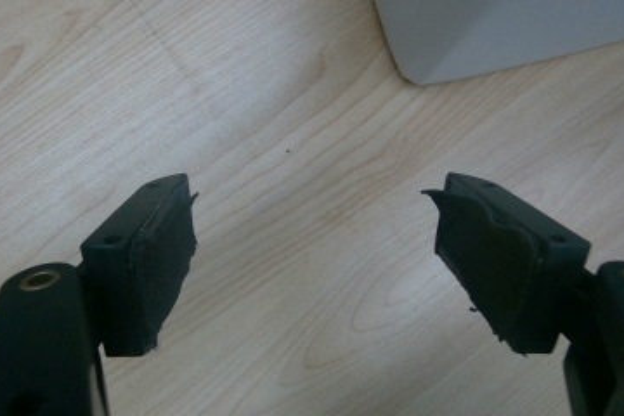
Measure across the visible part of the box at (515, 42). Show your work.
Physical size ≈ 12.4 cm
Opposite edges: (387, 42), (614, 42)
Size in pixels = 614 - 387 = 227 px
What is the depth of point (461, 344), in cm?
19.7
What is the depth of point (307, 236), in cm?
20.0
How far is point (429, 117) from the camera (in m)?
0.210
